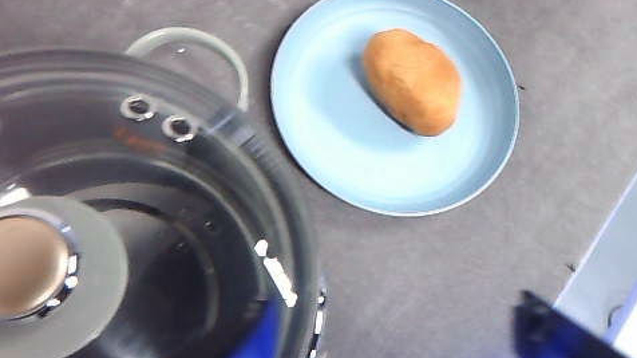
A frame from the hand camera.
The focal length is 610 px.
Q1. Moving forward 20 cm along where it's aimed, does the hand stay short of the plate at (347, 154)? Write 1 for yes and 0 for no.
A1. 1

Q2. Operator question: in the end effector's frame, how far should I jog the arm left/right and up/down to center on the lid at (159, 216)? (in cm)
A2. 15.0 left; 8.0 down

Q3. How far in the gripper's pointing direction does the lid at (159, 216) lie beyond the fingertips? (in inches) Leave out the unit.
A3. 9.5

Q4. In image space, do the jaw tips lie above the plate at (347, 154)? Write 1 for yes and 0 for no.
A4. 0

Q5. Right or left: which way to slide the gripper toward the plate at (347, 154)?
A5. left

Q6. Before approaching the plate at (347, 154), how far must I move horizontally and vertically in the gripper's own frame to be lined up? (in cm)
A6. 3.8 left; 6.9 down

